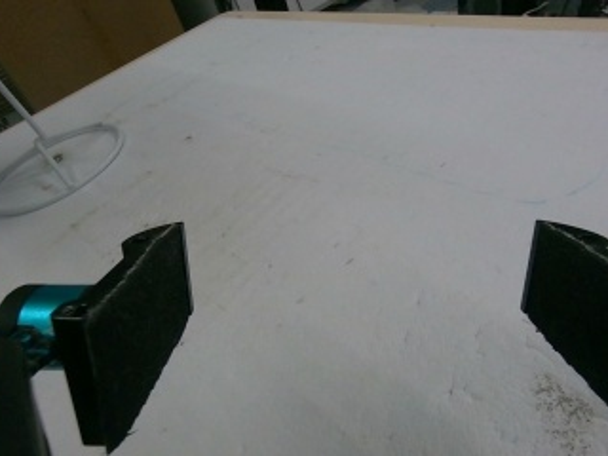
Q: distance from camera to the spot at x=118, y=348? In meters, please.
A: Approximately 0.070 m.
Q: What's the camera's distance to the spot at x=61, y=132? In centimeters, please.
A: That's 47.3 cm.
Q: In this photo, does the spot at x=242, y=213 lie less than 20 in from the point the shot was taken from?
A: Yep
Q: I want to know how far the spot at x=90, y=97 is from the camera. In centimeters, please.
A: Roughly 54.2 cm.
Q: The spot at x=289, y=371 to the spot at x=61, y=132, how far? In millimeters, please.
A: It's about 439 mm.
